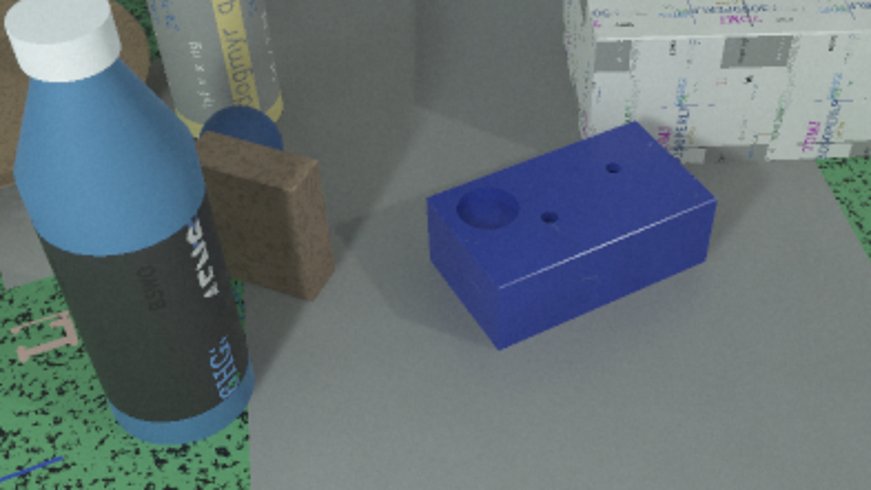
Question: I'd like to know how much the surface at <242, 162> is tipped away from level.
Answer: 1°

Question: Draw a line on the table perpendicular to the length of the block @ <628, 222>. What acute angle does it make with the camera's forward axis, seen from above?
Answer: 28°

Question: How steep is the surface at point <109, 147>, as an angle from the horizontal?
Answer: 65°

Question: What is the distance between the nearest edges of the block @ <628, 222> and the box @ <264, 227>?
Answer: 43 millimetres

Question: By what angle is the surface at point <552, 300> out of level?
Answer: 90°

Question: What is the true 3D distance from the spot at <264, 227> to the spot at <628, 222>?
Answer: 153 millimetres

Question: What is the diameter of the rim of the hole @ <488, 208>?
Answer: 27 millimetres

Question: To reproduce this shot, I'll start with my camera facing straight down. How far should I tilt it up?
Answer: 46°

